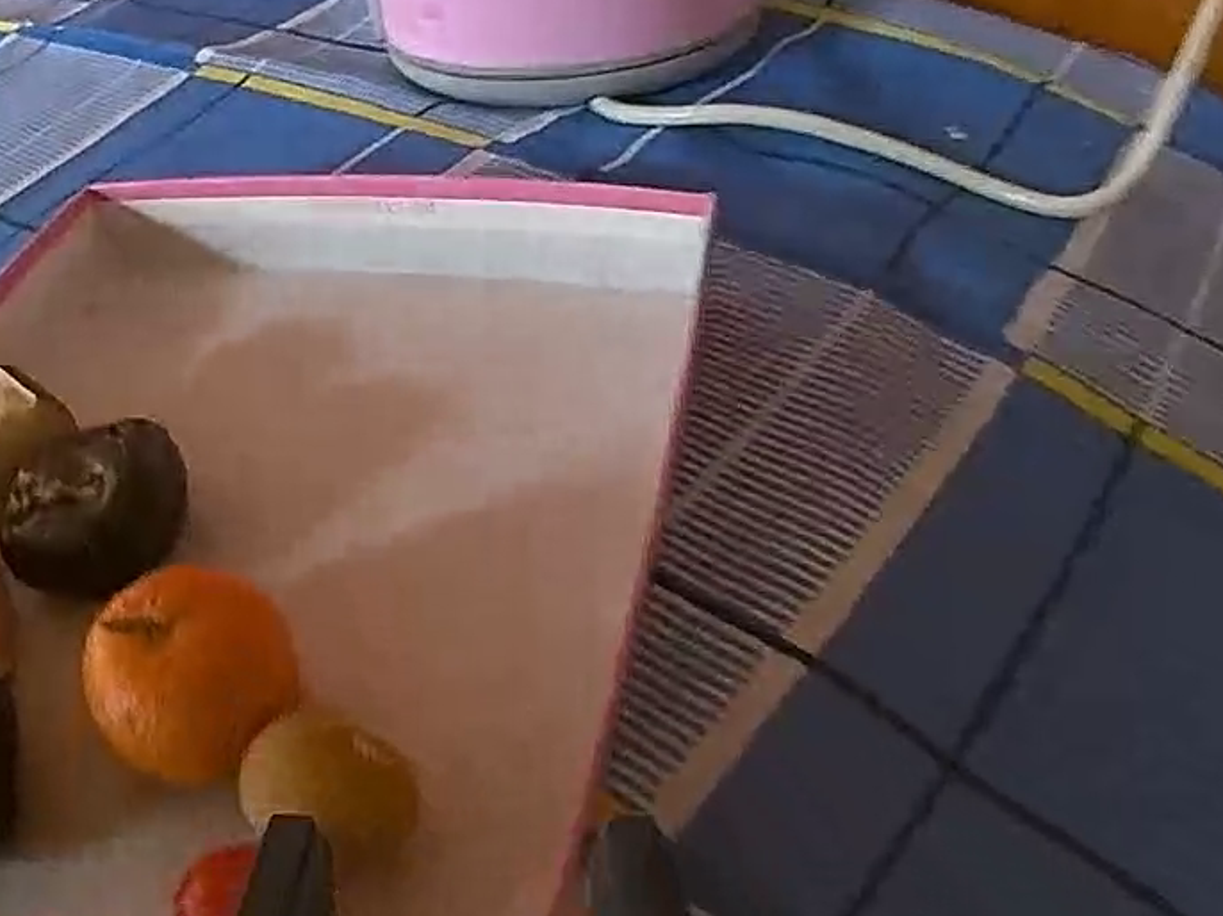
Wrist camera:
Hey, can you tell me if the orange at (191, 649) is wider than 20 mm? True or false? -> true
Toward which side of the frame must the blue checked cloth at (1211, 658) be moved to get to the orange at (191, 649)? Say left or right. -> left
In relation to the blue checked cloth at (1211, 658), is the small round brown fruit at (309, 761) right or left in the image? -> left
